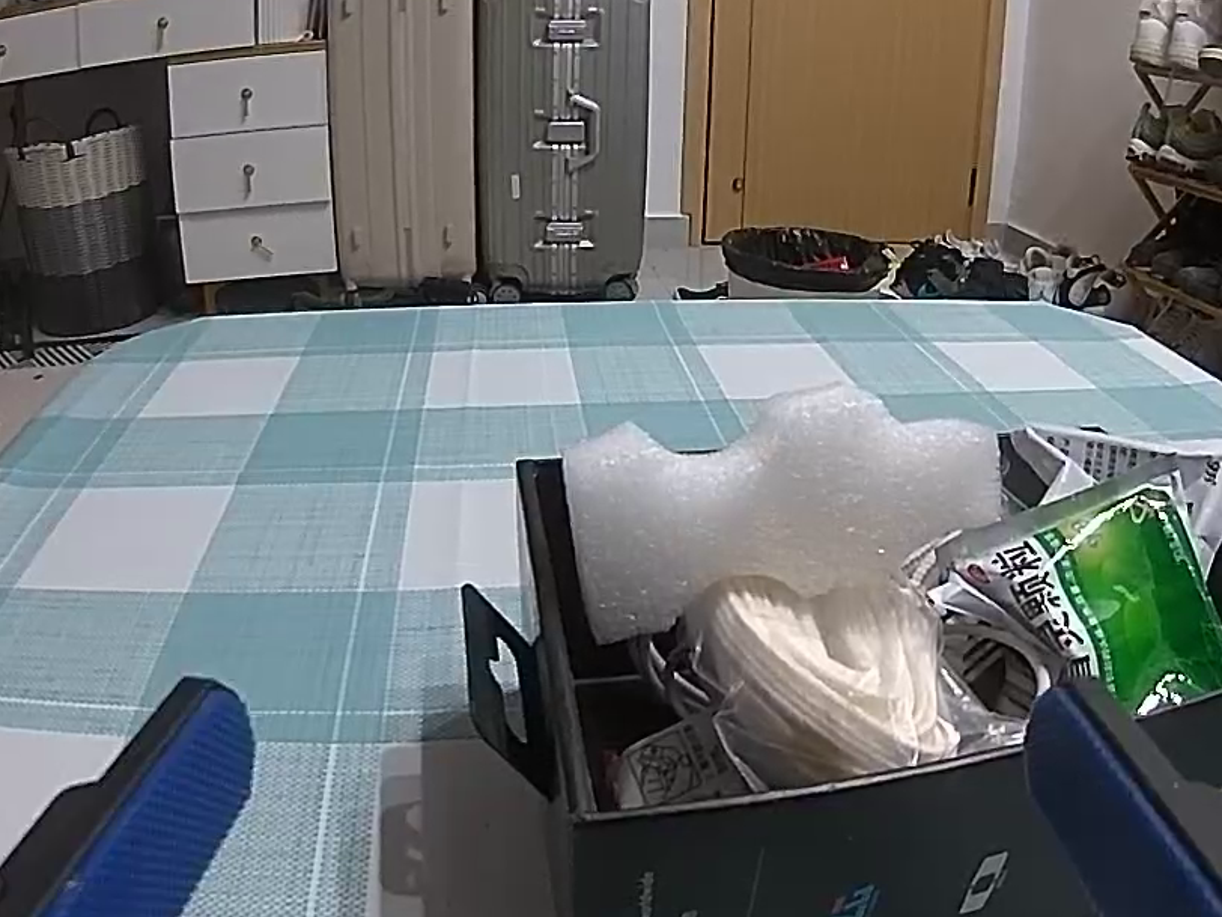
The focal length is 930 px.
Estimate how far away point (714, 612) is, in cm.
17.6
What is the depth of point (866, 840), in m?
0.14
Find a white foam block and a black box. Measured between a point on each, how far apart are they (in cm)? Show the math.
White foam block: at (826, 491), depth ≈ 18.0 cm
Black box: at (693, 913), depth ≈ 13.9 cm
Difference across the image ≈ 7.4 cm
Depth difference = 18.0 − 13.9 = 4.1 cm
Total distance = √(difference across the image² + depth difference²) = √(7.4² + 4.1²) = 8.5 cm
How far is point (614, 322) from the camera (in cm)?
55.5
